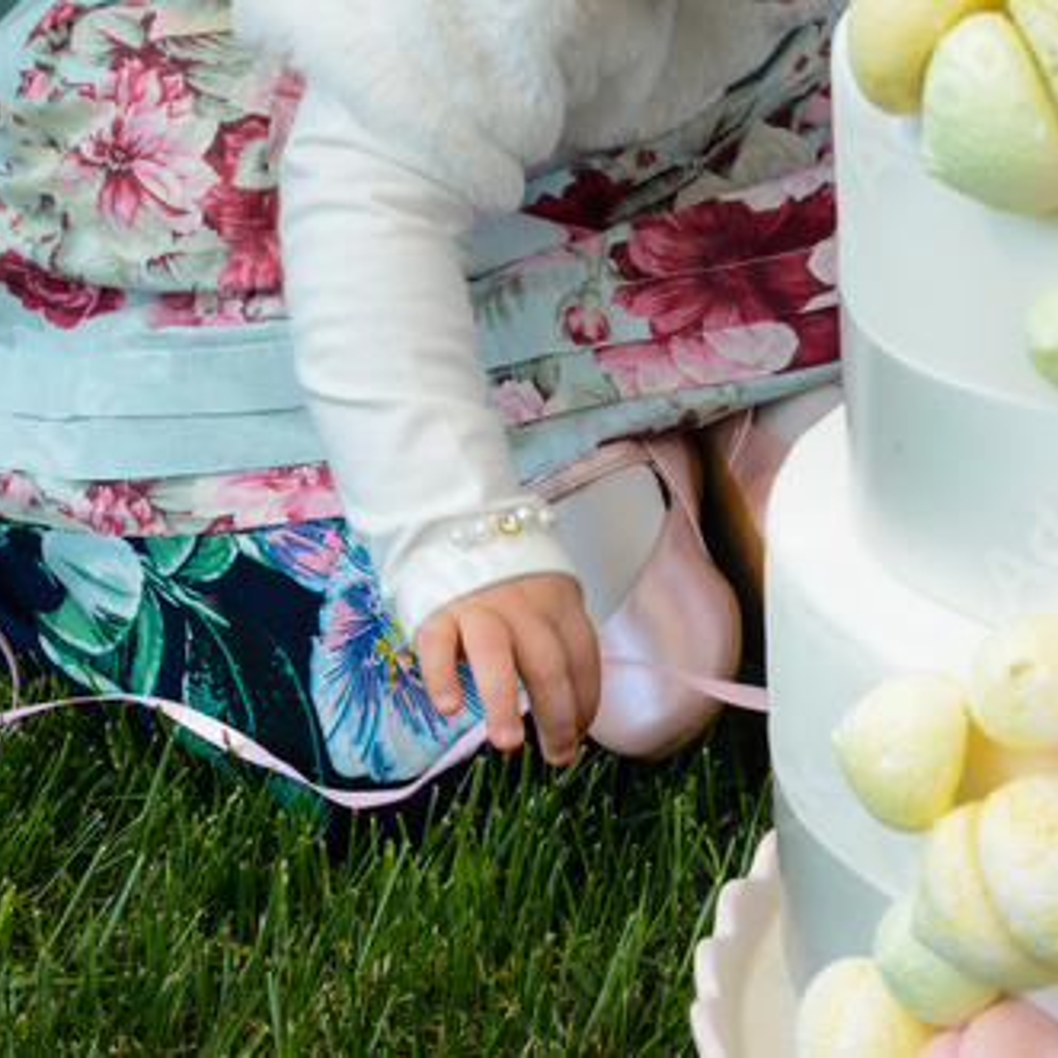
Is it the yellow meringue @ (995, 119) or the pearl bracelet @ (503, 525) that's closer to the camera? -> The yellow meringue
How far does the yellow meringue @ (995, 119) extend at its longest, in centimetres? No need to be exact. Write numbers in words. -> Six centimetres
